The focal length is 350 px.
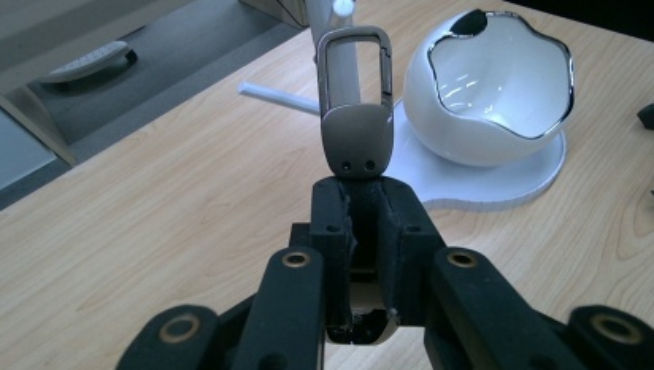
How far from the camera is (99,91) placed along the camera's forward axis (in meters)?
1.597

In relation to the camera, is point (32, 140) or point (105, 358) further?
point (32, 140)

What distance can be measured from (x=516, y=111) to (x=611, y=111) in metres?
0.118

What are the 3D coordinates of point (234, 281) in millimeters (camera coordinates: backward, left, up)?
(-292, 79, -83)

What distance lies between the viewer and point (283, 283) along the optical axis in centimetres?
6.5

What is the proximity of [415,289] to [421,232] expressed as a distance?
0.014m

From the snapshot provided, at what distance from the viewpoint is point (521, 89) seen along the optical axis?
314 mm

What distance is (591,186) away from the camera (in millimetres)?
302

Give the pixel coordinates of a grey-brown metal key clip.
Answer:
(353,115)

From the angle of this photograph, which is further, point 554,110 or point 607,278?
point 554,110

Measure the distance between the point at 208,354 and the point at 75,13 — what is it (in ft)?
4.787

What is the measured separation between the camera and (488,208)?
11.69 inches

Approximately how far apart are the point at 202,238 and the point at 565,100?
33.2 cm

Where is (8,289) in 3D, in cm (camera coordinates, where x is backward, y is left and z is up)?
(-31.8, 29.8, -9.8)

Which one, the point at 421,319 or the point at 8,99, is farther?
the point at 8,99

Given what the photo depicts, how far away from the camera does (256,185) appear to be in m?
0.352

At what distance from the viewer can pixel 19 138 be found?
1.182 m

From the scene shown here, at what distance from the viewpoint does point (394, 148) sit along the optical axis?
342 mm
